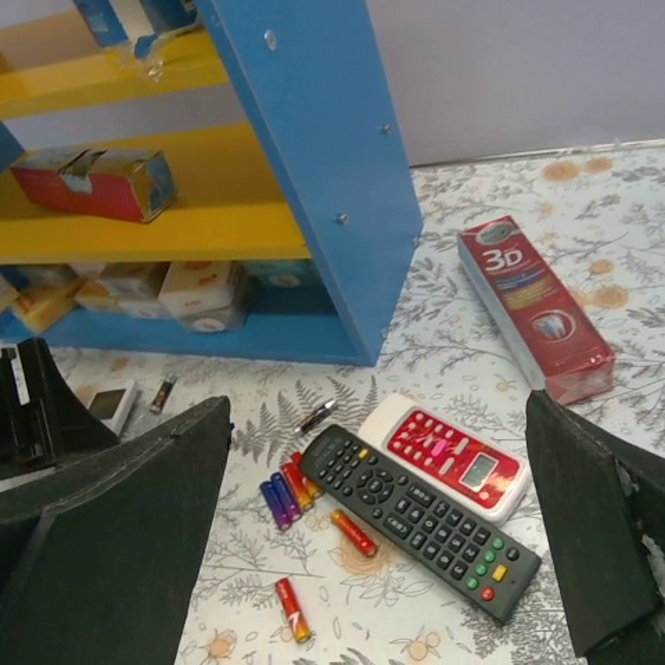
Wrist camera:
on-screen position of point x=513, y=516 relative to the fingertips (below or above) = Below.
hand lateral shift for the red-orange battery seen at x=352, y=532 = Left 2.0 cm.
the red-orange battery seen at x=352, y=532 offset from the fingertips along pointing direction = 6.1 cm.
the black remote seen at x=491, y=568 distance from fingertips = 23.7 cm.
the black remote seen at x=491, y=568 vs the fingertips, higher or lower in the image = Lower.
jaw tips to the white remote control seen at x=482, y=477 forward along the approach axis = 8.9 cm.
